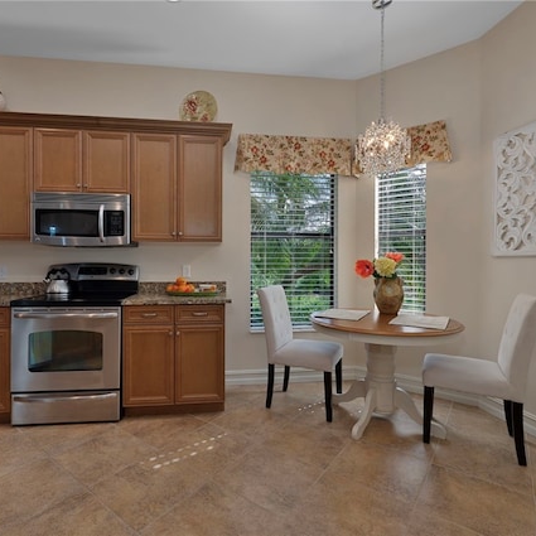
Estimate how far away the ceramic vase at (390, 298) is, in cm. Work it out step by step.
Opposite edges: (389, 278), (389, 316)
Physical size ~ 28.6 cm
Size in the image = 316 - 278 = 38 px
Focal length ~ 370 px
Distance = focal length * physical size / size in the image = 370 * 28.6 / 38 = 278.5 cm
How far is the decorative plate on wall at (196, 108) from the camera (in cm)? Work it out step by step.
Opposite edges: (180, 106), (218, 106)
Physical size ~ 35.6 cm
Size in the image = 218 - 180 = 38 px
Distance = focal length * physical size / size in the image = 370 * 35.6 / 38 = 346.6 cm
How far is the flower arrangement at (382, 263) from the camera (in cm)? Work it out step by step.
Opposite edges: (354, 264), (400, 264)
Physical size ~ 33.6 cm
Size in the image = 400 - 354 = 46 px
Distance = focal length * physical size / size in the image = 370 * 33.6 / 46 = 270.3 cm
